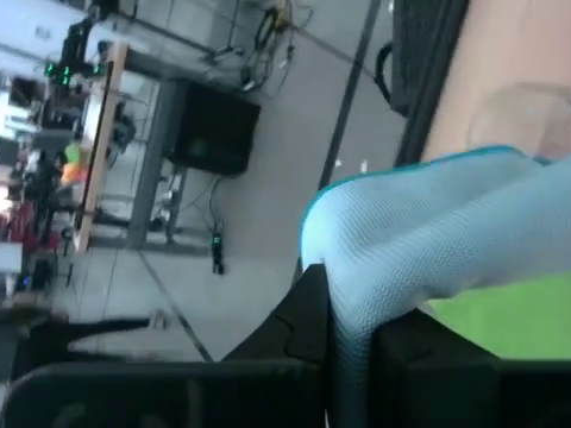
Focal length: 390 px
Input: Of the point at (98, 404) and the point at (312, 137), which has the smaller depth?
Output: The point at (98, 404).
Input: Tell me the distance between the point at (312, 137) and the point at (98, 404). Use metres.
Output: Roughly 2.03 m.
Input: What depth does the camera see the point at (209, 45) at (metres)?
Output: Roughly 3.07 m.
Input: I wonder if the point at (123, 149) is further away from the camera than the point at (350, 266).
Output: Yep.
